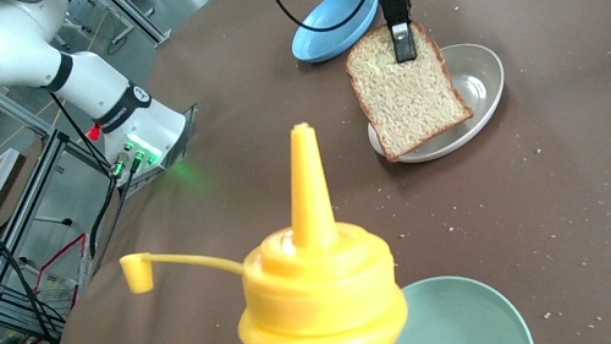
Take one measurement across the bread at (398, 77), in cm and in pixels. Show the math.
True size: about 16.1 cm
Edge pixels: (373, 29), (430, 137)
Size in pixels = sqrt((430 - 373)^2 + (137 - 29)^2) = 122 px
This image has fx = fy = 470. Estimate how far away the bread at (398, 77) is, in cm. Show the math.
Depth = focal length * true size / size in pixels = 470 * 16.1 / 122 = 62.0 cm
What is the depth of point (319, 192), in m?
0.112
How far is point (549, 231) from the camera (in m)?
0.474
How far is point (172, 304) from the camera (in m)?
0.764
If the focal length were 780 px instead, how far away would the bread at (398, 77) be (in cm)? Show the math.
Depth = focal length * true size / size in pixels = 780 * 16.1 / 122 = 102.9 cm
